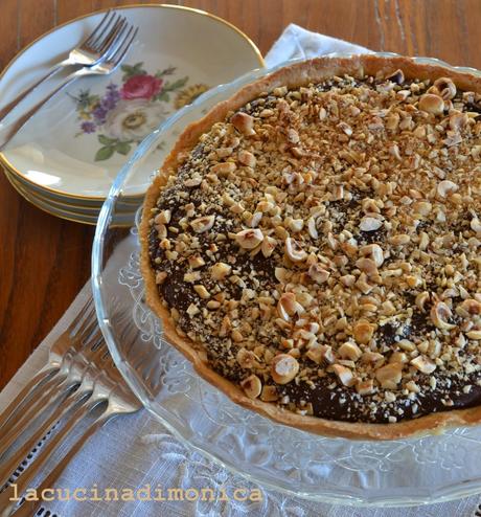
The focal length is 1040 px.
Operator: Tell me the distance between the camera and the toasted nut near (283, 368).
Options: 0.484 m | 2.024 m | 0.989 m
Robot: 0.484 m
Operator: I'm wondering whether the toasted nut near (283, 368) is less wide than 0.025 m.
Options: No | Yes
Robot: Yes
